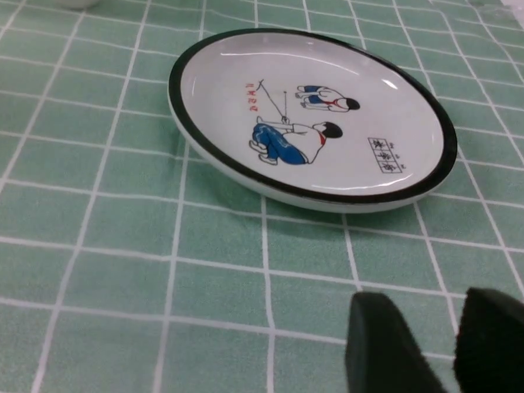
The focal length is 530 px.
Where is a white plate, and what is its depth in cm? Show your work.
Pixel: (315, 124)
Edges: (170, 74), (451, 168)
Span in pixels = sqrt((451 - 170)**2 + (168 - 74)**2) = 296 px
Real span ~ 18.8 cm
Depth = focal length * real span / span in pixels = 530 * 18.8 / 296 = 33.7 cm
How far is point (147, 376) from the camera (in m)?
0.225
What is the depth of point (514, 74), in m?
0.488
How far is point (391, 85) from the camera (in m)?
0.403
